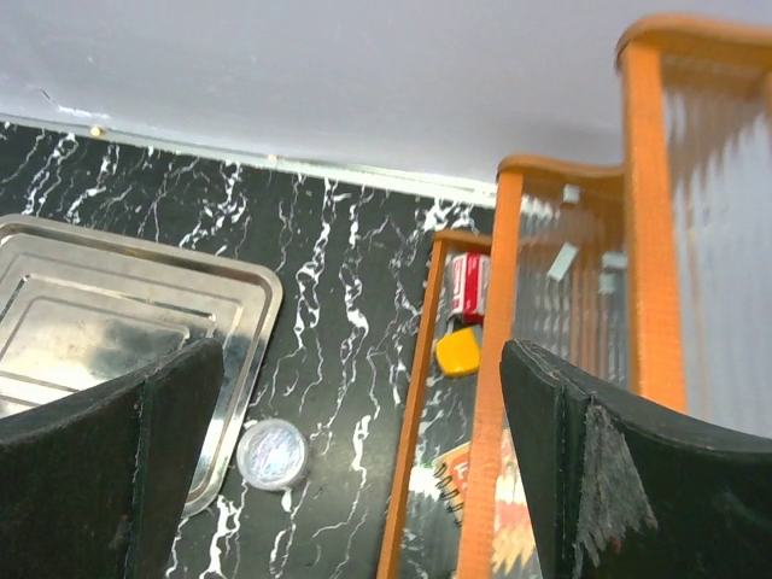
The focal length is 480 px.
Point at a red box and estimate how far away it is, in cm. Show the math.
Pixel: (471, 268)
Opposite edges: (469, 322), (470, 254)
Span in pixels = sqrt((470 - 469)^2 + (322 - 254)^2) = 68 px
Actual span: about 7.4 cm
Distance from the camera = focal length * actual span / span in pixels = 480 * 7.4 / 68 = 52.2 cm
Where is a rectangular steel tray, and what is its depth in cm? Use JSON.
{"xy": [98, 304], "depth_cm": 50.7}
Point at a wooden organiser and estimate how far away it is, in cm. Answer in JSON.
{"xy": [666, 210], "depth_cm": 23.5}
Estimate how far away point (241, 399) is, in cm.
46.7
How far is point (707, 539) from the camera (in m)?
0.062
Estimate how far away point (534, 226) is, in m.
0.389
